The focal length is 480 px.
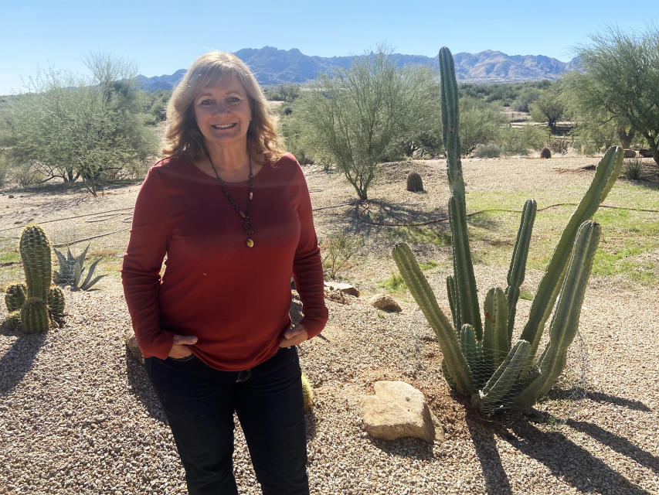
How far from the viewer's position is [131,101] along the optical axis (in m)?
22.0

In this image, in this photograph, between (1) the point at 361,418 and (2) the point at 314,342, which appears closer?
(1) the point at 361,418

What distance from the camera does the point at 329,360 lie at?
12.5 feet

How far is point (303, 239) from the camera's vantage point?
1919 mm

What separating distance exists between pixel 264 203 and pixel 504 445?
226 cm

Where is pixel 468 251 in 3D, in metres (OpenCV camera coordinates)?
(1.01, 0.03, 3.50)

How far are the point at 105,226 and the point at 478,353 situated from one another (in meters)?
10.5

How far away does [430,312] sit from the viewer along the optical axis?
310cm

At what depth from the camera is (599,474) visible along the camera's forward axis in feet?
8.77

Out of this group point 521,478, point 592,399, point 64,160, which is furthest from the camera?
point 64,160

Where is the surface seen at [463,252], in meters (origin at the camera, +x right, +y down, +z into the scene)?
(0.96, 0.04, 3.45)

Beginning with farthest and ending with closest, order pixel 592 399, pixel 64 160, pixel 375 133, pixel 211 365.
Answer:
pixel 64 160 → pixel 375 133 → pixel 592 399 → pixel 211 365

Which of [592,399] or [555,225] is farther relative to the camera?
[555,225]

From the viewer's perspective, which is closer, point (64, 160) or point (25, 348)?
point (25, 348)

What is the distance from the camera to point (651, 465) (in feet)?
9.07

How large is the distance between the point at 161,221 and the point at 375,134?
35.7ft

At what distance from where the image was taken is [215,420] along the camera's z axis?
1598 mm

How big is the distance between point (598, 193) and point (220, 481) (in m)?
2.75

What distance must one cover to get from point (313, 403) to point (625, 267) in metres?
5.93

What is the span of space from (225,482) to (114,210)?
13.0 metres

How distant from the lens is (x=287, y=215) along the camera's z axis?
5.65ft

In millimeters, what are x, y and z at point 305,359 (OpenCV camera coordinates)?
(-190, 881, 3774)

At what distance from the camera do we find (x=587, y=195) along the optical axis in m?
3.12
